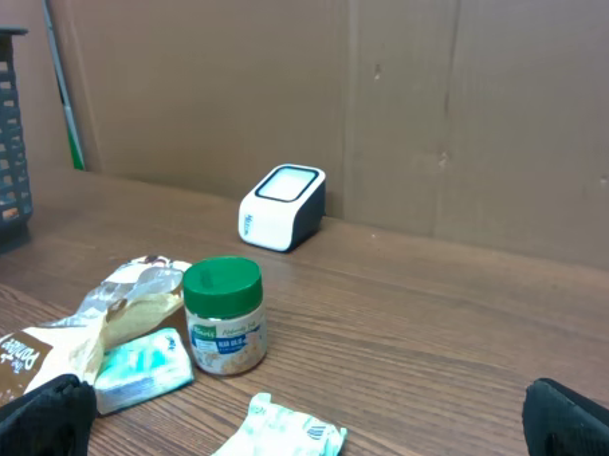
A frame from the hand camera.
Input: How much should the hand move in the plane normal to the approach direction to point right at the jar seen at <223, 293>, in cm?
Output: Left: 7.4 cm / down: 10.7 cm.
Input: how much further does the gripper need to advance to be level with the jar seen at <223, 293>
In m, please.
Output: About 0.219 m.
